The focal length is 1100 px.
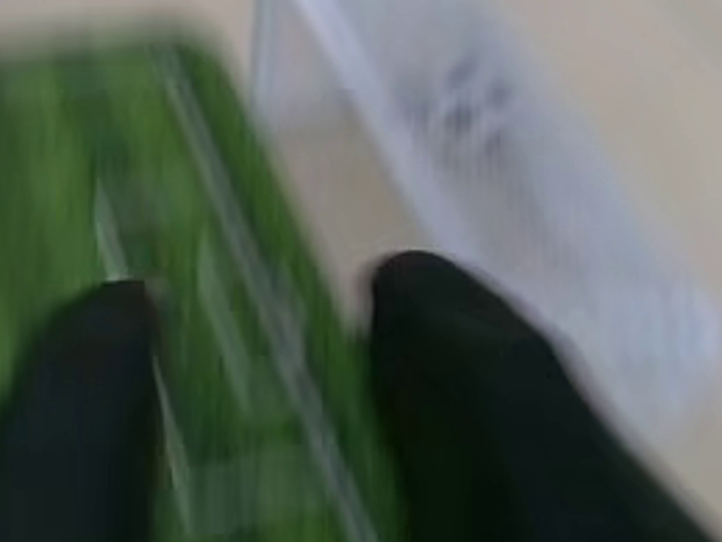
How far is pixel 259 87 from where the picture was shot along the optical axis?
28.5 centimetres

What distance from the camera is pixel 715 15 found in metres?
0.341

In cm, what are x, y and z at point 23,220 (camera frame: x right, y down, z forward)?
(-7.8, -1.2, 24.7)

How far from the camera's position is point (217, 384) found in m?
0.228

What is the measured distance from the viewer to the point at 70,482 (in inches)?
2.56

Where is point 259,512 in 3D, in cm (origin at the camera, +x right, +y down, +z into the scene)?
(-2.0, 4.6, 21.0)

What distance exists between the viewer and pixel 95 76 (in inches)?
11.07

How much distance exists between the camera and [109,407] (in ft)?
0.235

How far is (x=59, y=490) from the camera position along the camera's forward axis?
6.4 cm

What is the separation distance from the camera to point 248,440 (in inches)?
8.67

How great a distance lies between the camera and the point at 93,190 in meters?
0.257
